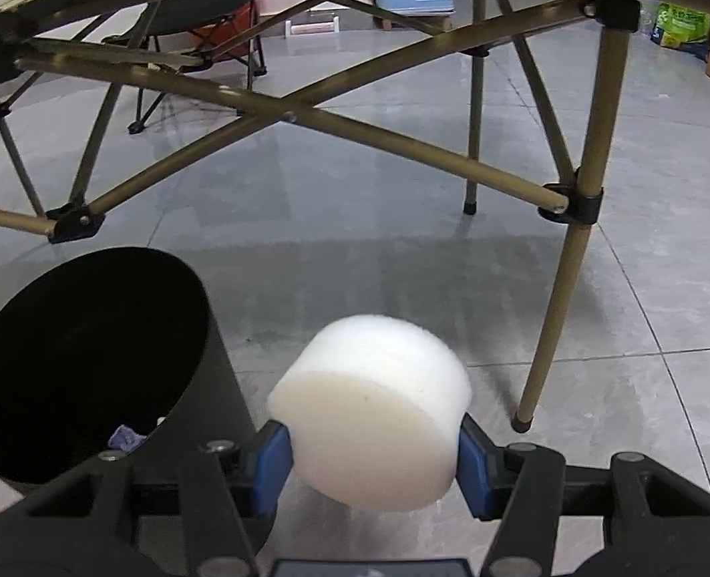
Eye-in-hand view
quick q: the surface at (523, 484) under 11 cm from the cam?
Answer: Yes
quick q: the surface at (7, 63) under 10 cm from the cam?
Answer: No
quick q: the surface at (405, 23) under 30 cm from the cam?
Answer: No
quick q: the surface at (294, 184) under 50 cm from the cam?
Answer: No
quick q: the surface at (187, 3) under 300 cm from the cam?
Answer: Yes
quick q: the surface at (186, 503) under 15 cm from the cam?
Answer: Yes
